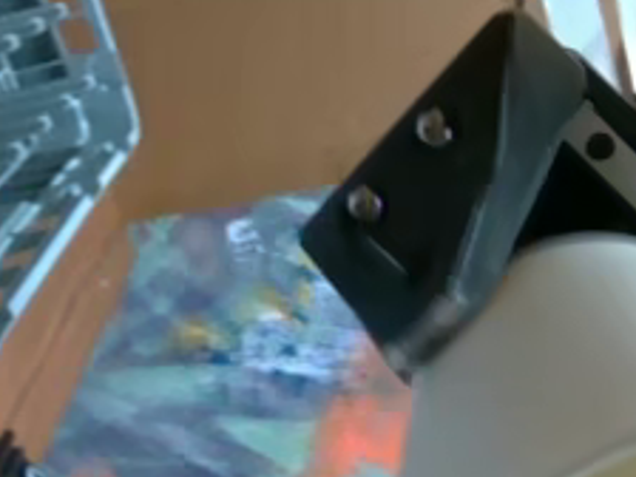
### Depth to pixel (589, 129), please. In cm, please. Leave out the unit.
19.9

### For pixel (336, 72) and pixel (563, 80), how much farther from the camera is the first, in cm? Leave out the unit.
70.6

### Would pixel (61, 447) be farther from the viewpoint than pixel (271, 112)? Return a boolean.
True

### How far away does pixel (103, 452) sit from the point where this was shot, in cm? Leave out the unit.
105.8

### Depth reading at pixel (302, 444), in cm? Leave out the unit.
103.8

